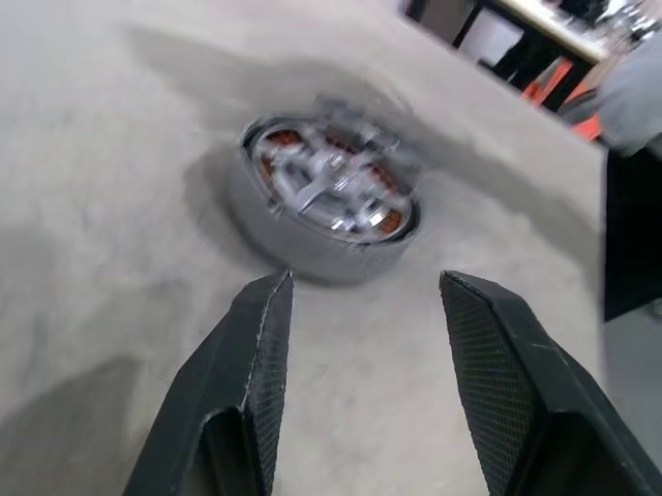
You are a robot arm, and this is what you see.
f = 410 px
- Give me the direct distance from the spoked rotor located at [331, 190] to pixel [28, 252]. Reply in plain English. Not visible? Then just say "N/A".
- The segment joining the spoked rotor located at [331, 190] and pixel [28, 252] has a length of 0.127m.
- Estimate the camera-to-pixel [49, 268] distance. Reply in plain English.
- The z-distance from the camera to pixel [49, 268] is 0.150m.
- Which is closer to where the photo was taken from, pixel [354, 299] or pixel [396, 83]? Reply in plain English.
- The nearer to the camera, of pixel [354, 299] and pixel [396, 83], is pixel [354, 299].
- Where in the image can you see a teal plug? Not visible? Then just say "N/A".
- N/A
